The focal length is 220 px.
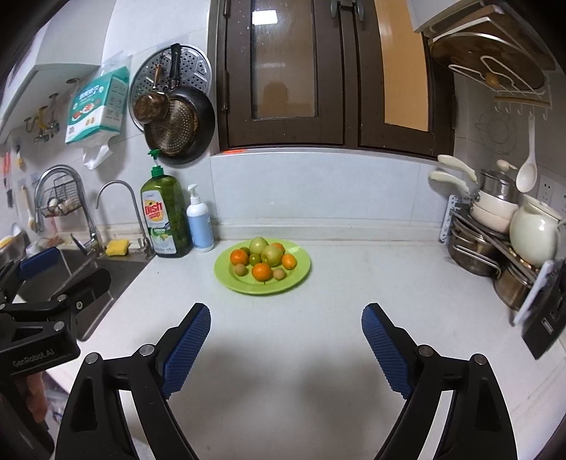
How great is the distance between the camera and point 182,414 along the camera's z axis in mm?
202

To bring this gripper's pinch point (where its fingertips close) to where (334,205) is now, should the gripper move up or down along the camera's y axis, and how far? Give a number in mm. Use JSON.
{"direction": "up", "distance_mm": 141}

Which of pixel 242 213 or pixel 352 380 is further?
pixel 242 213

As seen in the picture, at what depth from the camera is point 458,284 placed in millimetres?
412

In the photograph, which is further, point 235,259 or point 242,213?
point 242,213

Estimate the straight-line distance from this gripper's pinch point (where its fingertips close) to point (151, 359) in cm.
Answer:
8.4

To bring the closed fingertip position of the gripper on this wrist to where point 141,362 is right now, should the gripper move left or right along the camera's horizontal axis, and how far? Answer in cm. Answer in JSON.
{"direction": "left", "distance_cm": 5.8}

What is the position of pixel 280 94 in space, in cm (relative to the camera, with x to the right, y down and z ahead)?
(-1.6, -43.0, 52.4)

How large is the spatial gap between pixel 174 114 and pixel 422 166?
69.1 cm

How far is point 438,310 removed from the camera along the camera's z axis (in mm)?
354

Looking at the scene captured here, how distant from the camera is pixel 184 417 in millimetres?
199

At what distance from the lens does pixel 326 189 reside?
571 mm

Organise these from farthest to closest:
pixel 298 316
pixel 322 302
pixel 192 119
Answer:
pixel 192 119 → pixel 322 302 → pixel 298 316

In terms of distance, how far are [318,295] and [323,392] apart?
0.207 metres

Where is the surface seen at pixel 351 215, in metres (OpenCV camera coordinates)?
(0.187, -0.080, 0.602)

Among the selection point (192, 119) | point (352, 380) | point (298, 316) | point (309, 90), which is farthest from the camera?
point (309, 90)

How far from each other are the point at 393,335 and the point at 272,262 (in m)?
0.413

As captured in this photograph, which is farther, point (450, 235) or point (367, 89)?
point (450, 235)

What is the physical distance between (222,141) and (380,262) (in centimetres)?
55.9

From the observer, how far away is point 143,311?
1.213 ft

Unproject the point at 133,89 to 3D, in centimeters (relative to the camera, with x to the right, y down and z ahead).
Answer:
(-46.6, -47.1, 41.5)

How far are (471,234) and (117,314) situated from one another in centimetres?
87.6

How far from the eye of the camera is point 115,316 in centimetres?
34.5

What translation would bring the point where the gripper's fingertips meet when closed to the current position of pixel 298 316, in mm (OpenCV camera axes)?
(22, 95, 248)

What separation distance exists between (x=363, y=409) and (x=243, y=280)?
347 millimetres

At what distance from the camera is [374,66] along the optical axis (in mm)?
436

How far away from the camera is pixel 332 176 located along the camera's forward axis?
21.72 inches
